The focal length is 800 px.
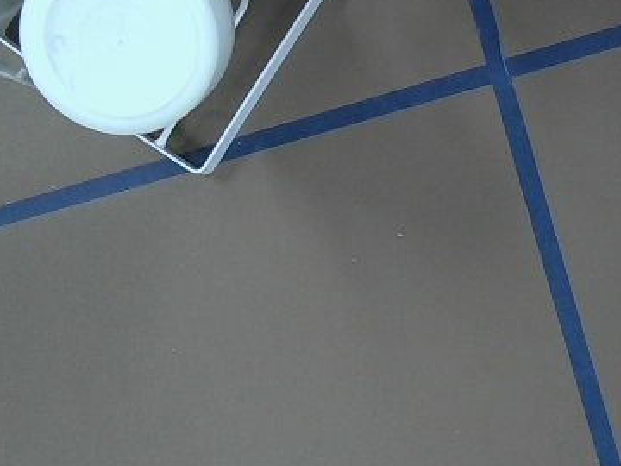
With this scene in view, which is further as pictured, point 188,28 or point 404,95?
point 404,95

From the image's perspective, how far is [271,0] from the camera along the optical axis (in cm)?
40.0

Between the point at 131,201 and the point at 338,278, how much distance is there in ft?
0.368

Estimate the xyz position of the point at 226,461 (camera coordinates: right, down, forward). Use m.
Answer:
(-0.042, 0.115, 0.410)

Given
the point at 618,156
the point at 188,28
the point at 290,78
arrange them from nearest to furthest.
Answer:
the point at 188,28 < the point at 618,156 < the point at 290,78

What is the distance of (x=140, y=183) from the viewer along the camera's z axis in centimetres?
41.4

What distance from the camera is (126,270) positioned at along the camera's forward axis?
1.366 ft

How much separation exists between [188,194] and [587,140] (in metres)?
0.198

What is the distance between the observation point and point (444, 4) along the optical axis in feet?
1.269

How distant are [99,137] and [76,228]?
0.157 feet

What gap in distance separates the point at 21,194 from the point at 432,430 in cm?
24.0

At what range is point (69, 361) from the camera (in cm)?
42.2

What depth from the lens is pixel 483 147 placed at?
0.385 m

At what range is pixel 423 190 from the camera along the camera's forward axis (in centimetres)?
39.1

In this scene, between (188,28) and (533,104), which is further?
(533,104)

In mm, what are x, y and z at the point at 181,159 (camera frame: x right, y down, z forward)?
(-63, -36, 404)

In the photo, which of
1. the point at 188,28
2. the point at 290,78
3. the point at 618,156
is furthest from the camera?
the point at 290,78

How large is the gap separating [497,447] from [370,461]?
0.063m

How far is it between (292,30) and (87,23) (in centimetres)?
16.5

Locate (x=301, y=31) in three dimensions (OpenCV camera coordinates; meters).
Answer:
(-0.005, -0.099, 0.397)

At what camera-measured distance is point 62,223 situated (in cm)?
42.1

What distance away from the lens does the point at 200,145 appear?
1.340ft
